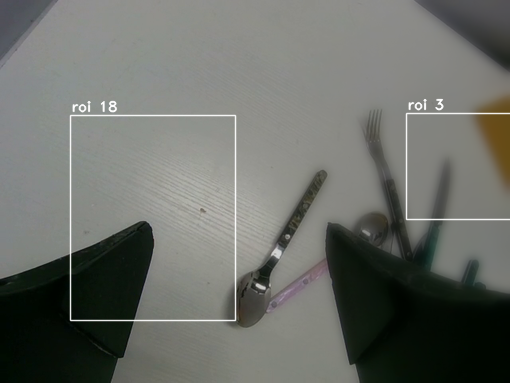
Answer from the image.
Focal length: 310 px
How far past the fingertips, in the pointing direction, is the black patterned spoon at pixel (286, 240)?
About 10.8 centimetres.
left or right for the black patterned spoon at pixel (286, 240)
Right.
